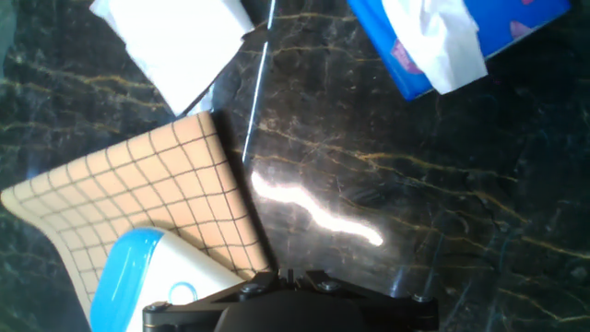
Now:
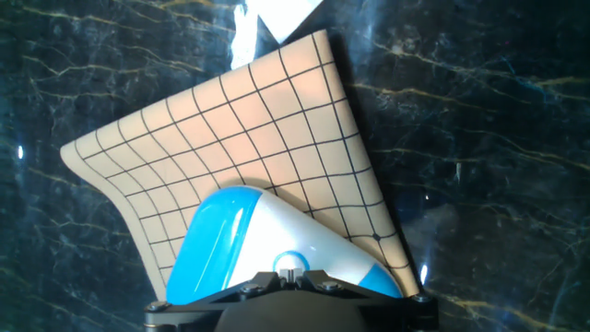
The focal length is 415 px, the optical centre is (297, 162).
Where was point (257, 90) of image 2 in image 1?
[156, 153]
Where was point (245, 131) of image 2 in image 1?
[150, 184]
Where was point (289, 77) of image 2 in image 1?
[180, 144]
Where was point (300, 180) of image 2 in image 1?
[196, 223]
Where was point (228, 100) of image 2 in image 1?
[133, 160]
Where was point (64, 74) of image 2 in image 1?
[8, 129]
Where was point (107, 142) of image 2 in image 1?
[39, 189]
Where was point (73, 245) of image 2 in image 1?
[15, 272]
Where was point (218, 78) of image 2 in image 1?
[126, 142]
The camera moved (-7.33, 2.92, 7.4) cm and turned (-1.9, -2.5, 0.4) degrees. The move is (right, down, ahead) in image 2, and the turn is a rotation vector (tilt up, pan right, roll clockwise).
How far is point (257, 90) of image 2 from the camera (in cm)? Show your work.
In image 1: (156, 153)
Lens distortion: small
With the camera's turn undone = (156, 153) rotated by (1.9, 2.5, -0.4) degrees = (176, 140)
Disparity in x = 176 − 257 = -81 px
Pixels from centre = 176 − 297 = -121 px
Depth = (focal length × move right − pixels from centre × move ahead) / disparity = (415 × (-7.33) − (-121) × 7.4) / (-81) = (-3041.95 − (-895.4)) / (-81) = -2146.55 / (-81) = 26.5 cm
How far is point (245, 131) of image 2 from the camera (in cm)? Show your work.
In image 1: (150, 184)
Lens distortion: small
With the camera's turn undone = (150, 184) rotated by (1.9, 2.5, -0.4) degrees = (170, 171)
Disparity in x = 170 − 245 = -75 px
Pixels from centre = 170 − 297 = -127 px
Depth = (focal length × move right − pixels from centre × move ahead) / disparity = (415 × (-7.33) − (-127) × 7.4) / (-75) = (-3041.95 − (-939.8)) / (-75) = -2102.15 / (-75) = 28.0 cm
